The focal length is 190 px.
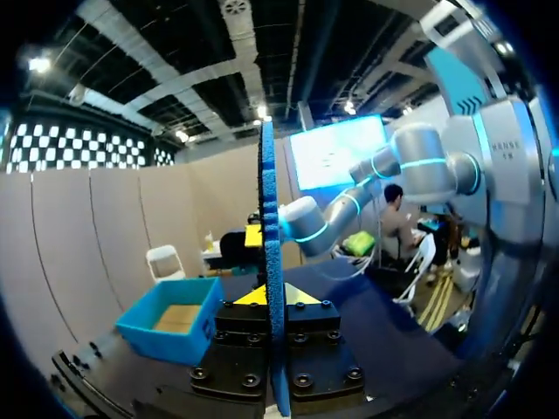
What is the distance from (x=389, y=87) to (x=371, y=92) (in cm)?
79.0

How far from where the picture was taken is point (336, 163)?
179.0 cm

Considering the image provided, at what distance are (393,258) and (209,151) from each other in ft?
22.631

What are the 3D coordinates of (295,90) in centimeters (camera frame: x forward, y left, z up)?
(469.1, -54.1, 375.6)

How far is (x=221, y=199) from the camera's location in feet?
8.134

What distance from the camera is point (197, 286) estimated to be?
0.706 m

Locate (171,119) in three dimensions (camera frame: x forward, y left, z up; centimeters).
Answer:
(470.3, 345.0, 308.3)

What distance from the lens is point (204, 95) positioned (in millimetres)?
4130

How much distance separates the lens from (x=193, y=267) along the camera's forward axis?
98.94 inches

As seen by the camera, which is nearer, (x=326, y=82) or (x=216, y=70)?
(x=216, y=70)

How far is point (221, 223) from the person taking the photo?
2509 millimetres

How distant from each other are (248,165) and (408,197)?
2.218 m

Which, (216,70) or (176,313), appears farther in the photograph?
(216,70)

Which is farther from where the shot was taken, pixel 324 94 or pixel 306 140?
pixel 324 94

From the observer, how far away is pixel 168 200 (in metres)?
2.265

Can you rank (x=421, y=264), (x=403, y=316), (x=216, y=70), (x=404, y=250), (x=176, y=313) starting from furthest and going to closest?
(x=216, y=70)
(x=404, y=250)
(x=421, y=264)
(x=176, y=313)
(x=403, y=316)

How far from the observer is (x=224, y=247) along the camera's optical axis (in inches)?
13.52

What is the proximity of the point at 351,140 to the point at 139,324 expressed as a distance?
2083 millimetres

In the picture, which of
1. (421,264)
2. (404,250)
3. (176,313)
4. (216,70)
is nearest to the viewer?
(176,313)

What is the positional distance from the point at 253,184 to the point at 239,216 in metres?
0.473

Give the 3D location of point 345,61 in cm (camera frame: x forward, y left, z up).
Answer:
(331.2, -174.6, 394.1)

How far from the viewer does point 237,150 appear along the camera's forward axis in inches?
92.99

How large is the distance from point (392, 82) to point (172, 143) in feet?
26.222
